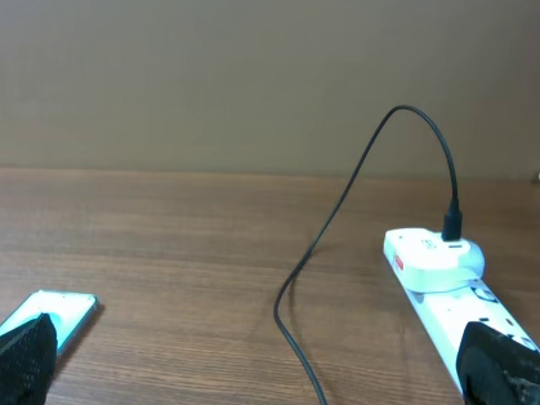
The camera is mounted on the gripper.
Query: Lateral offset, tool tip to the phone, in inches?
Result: 6.5 inches to the left
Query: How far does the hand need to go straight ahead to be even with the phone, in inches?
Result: 8.5 inches
